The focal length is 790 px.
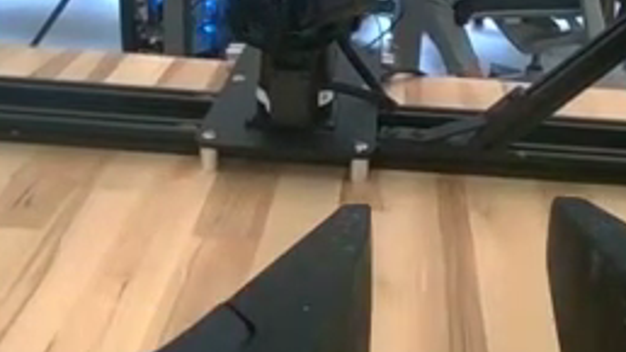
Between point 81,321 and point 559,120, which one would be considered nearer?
point 81,321

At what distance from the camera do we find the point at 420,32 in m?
2.20

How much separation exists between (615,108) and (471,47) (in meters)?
1.58

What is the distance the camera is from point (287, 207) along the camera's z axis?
530 millimetres

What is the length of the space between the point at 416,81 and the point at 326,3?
0.754 ft

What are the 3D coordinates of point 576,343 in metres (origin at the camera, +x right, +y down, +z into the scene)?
(0.031, 0.020, 0.093)

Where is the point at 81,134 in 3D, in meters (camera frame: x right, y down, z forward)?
(-0.168, -0.032, 0.596)

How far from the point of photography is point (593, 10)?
208.7 cm

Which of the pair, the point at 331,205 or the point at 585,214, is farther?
the point at 331,205

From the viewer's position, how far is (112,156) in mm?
587

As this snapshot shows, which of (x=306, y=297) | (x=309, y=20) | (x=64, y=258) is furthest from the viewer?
(x=309, y=20)

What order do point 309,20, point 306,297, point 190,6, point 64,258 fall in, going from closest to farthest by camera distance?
point 306,297 → point 64,258 → point 309,20 → point 190,6

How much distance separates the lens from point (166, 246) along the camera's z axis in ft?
1.60

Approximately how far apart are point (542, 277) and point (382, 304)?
10.1 cm

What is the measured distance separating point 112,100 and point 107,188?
115 mm

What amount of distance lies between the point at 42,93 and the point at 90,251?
0.689 ft

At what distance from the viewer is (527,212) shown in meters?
0.53

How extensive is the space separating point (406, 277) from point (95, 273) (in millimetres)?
176

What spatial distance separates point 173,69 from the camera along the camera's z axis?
0.73 metres

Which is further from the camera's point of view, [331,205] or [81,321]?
[331,205]

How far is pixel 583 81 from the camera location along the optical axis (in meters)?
0.53

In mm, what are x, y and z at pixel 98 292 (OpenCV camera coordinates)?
(-115, 62, 449)

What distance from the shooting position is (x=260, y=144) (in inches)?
22.26
